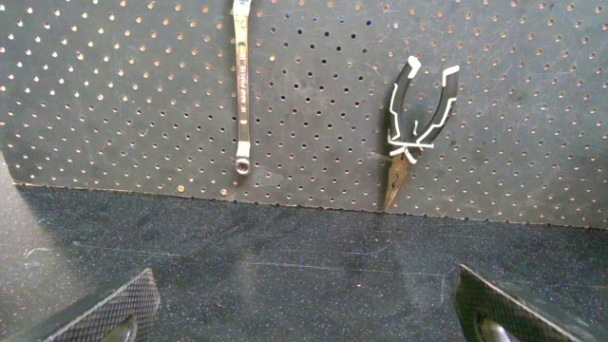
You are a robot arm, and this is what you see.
### So how far away from us is point (190,78) in this picture?
Approximately 31.6 centimeters.

### Could you tell me how far apart point (64,124) and point (90,16) really are?
Approximately 12.5 centimeters.

### Point (325,290) — depth?
Approximately 27.5 centimeters.

### In this picture, how far from the camera is point (90,16)?
Approximately 29.4 centimeters.

